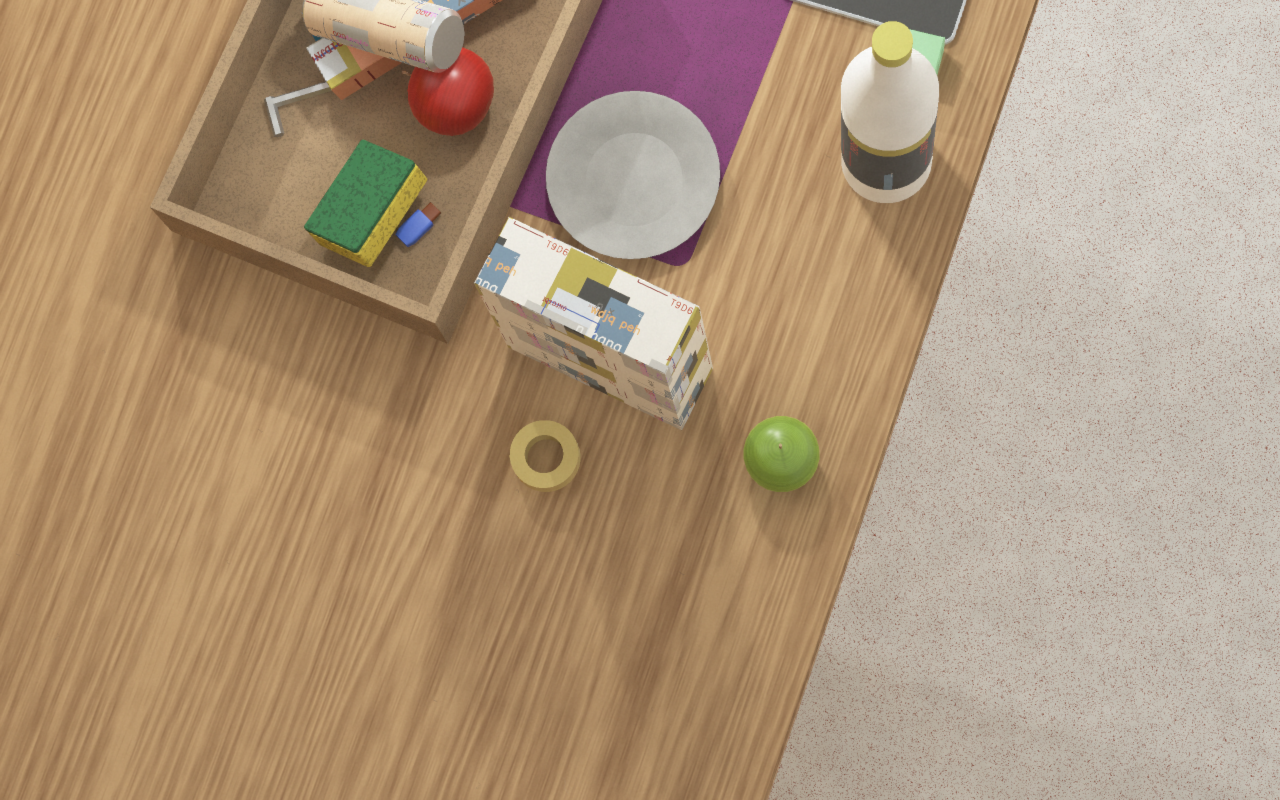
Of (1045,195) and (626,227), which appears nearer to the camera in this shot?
(626,227)

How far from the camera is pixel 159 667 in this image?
226.9 cm

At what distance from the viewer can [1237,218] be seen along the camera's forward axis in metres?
3.04

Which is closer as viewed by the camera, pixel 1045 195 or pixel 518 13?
pixel 518 13

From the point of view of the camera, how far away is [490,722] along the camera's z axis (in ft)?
7.35

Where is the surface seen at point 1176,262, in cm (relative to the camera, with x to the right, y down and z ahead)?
(59.2, -15.2, 303.7)

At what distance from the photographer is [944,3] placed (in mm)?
2327

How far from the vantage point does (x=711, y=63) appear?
7.677 feet

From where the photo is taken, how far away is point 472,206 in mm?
2326

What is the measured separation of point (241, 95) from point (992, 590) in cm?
106.5

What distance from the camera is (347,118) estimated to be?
2350mm

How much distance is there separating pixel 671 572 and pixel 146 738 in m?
0.45

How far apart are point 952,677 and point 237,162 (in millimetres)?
1043

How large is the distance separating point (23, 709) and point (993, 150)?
132.5 cm

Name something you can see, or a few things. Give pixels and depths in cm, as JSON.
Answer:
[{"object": "plug", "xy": [417, 225], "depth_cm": 231.7}, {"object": "can", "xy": [390, 29], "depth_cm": 224.7}]

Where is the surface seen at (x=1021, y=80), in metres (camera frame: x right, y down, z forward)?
(0.429, -0.359, 3.093)

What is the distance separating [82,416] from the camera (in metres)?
2.32
